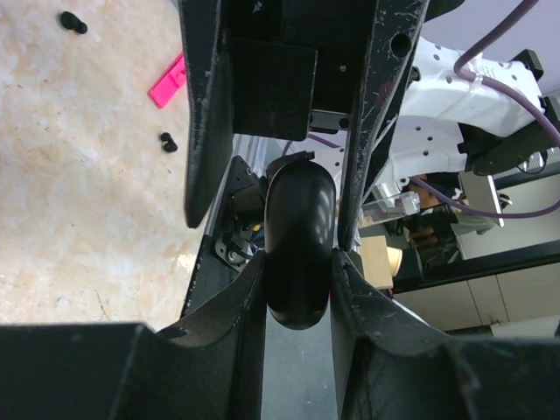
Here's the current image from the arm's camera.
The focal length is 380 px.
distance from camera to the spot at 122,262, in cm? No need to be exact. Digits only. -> 39
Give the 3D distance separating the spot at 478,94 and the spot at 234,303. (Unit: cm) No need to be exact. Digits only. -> 34
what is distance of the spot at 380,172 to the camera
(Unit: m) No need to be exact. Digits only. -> 0.19
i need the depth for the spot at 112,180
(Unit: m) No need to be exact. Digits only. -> 0.41
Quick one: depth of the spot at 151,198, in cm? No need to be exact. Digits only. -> 46
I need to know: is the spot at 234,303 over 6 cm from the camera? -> Yep.
